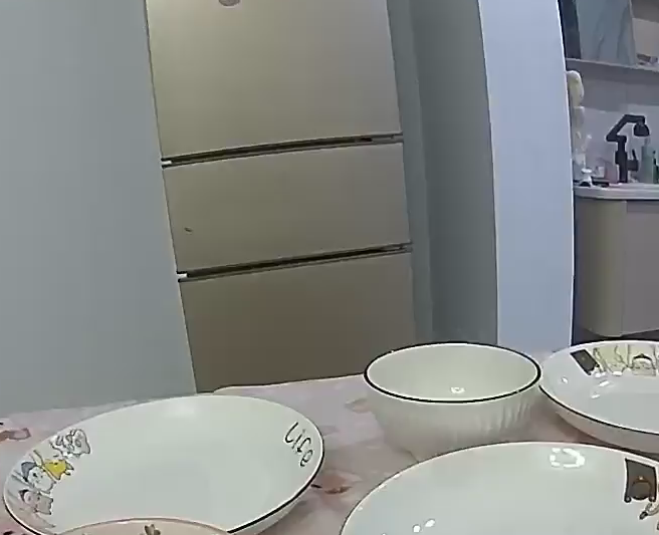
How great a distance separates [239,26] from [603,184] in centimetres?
109.1

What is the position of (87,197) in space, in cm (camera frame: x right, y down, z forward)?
(-70.3, -22.3, 171.6)

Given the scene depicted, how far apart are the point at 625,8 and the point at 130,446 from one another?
2.242 metres

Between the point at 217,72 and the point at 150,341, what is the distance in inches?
36.24

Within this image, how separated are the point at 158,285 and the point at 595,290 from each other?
1286 mm

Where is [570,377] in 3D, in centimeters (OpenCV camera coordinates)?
(20.4, 8.7, 48.8)

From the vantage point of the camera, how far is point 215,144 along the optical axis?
4.163 ft

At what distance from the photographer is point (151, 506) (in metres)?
0.356

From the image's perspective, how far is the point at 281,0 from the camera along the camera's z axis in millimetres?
1249

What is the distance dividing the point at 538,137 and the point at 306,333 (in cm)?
77.4

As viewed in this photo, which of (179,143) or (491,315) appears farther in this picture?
(491,315)

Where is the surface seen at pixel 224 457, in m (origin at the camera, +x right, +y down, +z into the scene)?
(-0.075, 0.135, 0.423)

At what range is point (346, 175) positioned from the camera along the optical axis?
1.337m

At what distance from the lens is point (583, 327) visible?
1736mm

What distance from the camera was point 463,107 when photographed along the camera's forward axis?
1.603 m

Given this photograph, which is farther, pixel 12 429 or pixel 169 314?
pixel 169 314

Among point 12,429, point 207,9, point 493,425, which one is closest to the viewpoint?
point 493,425

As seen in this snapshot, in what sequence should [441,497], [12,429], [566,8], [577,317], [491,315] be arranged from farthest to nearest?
[566,8], [577,317], [491,315], [12,429], [441,497]

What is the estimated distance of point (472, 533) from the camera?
0.961ft

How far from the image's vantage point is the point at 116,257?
1766 millimetres

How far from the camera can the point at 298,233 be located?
1335 mm

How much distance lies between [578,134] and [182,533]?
5.201 feet
